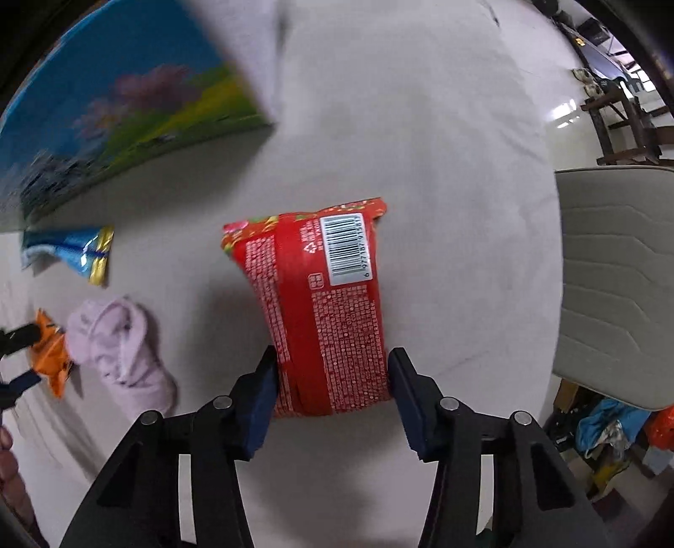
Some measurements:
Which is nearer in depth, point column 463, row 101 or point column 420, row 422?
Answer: point column 420, row 422
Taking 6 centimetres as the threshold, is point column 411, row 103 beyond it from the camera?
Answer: Yes.
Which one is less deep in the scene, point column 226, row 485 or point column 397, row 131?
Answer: point column 226, row 485
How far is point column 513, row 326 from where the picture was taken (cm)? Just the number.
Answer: 12.3
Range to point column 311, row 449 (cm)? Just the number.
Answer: 12.6
